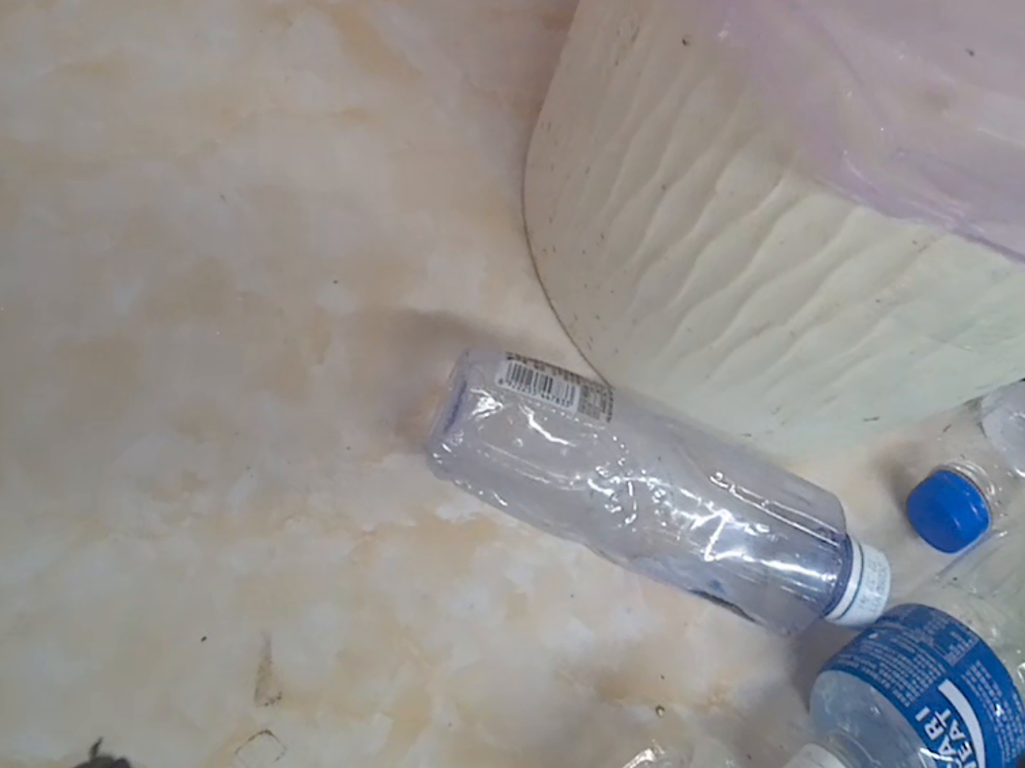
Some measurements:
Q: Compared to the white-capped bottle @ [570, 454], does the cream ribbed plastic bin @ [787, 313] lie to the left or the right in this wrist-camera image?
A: right
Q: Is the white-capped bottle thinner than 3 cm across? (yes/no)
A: no
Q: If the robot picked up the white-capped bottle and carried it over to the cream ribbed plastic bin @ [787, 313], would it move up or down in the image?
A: up
